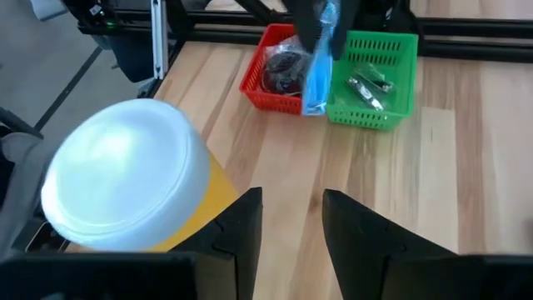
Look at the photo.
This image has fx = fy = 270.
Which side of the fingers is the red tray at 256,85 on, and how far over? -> left: 2.8 cm
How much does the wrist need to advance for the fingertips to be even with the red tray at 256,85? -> ~35.0 cm
